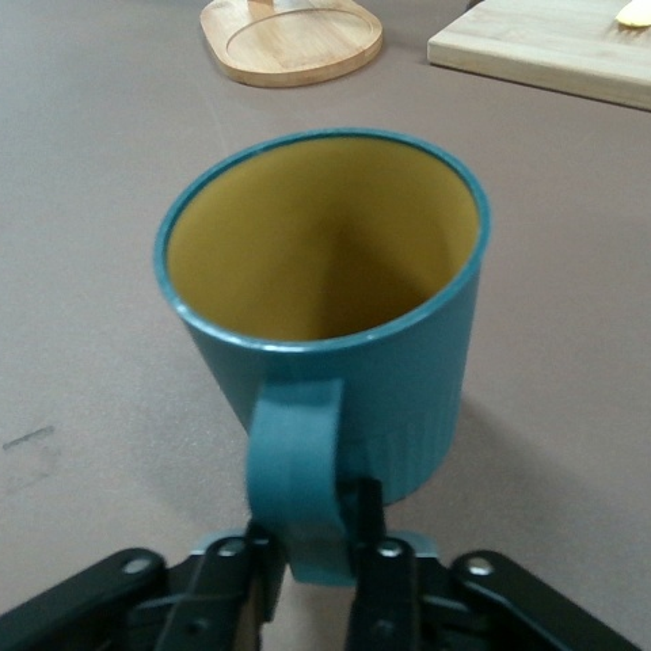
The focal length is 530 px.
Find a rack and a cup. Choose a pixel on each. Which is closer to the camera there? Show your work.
Rack: pixel (292, 26), depth ≈ 44.8 cm
Cup: pixel (330, 305), depth ≈ 19.1 cm
Compare the depths: 19.1 < 44.8
Closer to the camera: cup
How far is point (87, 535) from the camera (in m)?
0.18
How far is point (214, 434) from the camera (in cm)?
20.7
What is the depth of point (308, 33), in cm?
43.6
